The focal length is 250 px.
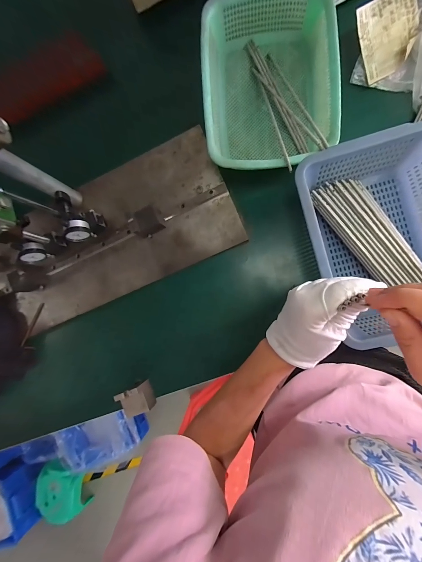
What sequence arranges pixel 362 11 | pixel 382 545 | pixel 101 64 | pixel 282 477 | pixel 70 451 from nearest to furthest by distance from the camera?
pixel 382 545 < pixel 282 477 < pixel 362 11 < pixel 101 64 < pixel 70 451

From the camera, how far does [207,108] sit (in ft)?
1.40

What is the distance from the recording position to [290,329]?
0.26 meters

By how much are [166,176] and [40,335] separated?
0.41 meters

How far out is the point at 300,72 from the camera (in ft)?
1.49

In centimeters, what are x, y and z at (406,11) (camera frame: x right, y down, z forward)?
(31.2, -42.8, 38.0)

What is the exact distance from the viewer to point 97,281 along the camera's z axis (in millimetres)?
517

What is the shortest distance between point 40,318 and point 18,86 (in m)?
0.56

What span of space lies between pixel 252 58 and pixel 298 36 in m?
0.09

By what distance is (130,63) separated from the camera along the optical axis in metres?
0.63

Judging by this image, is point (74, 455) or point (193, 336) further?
point (74, 455)

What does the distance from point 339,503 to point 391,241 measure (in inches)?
15.38

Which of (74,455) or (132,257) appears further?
(74,455)

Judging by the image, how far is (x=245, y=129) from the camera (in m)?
0.48

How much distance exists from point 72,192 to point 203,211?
0.26 meters

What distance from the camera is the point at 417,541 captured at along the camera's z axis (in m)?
0.14

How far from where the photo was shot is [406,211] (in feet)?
1.39

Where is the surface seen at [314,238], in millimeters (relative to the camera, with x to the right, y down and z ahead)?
(159, -64, 372)

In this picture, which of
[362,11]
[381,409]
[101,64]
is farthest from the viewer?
[101,64]

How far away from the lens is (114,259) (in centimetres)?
50.9

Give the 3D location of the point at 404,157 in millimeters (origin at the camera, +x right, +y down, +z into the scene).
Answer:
(326, -206, 401)

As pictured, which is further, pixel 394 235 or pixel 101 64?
pixel 101 64

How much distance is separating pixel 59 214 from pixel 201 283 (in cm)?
26.7
